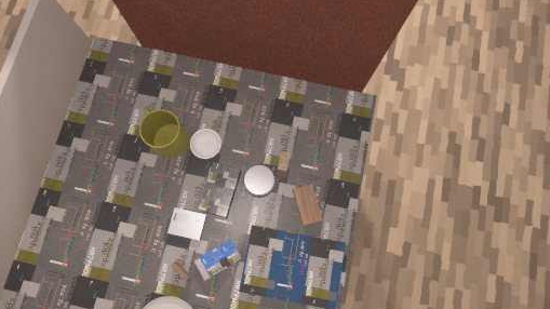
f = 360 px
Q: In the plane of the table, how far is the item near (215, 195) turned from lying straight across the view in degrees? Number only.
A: 75
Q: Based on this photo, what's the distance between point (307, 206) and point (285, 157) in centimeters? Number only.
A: 14.6
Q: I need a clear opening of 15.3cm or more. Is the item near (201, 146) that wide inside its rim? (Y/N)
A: N.
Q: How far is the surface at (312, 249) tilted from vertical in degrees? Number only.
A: 90
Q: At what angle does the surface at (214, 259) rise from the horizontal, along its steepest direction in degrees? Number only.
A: 21
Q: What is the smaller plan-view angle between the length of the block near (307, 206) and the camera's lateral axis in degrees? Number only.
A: 75
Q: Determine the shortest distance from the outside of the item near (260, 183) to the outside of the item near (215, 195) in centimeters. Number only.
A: 1.2
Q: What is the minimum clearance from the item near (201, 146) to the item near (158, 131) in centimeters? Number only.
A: 1.1
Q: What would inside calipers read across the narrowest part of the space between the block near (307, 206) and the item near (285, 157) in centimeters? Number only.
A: 3.7
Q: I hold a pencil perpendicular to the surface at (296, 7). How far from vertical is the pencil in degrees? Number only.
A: 90
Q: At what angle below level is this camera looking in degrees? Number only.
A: 76
